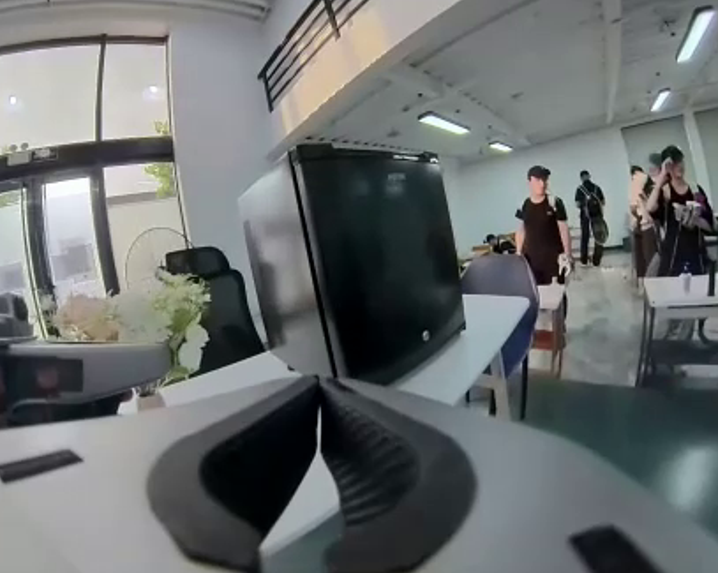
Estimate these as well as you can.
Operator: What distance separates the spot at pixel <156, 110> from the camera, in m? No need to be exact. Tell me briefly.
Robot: From where the picture was taken, the spot at pixel <156, 110> is about 2.31 m away.
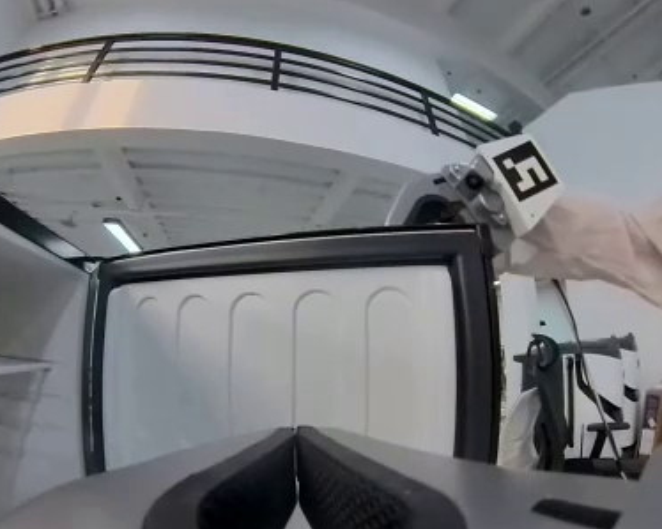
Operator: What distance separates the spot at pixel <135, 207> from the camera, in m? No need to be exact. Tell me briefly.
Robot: From where the picture was taken, the spot at pixel <135, 207> is about 2.27 m away.
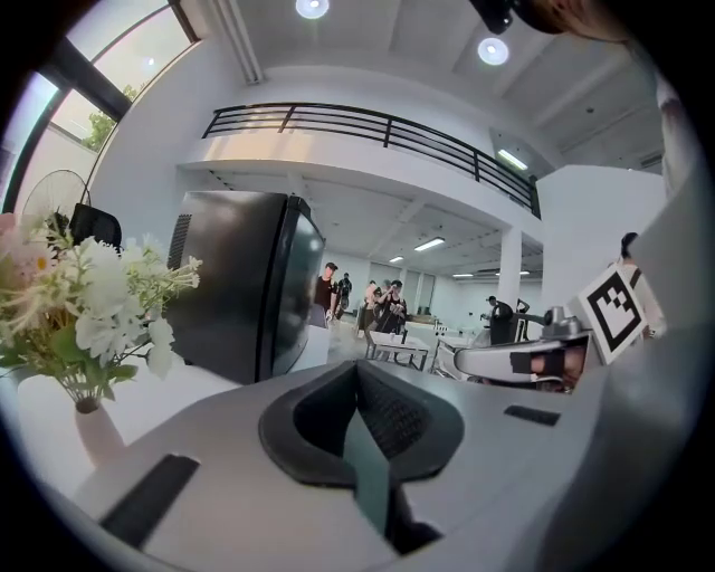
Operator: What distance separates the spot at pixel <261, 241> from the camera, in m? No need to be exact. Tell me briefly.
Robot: From where the picture was taken, the spot at pixel <261, 241> is about 0.34 m away.
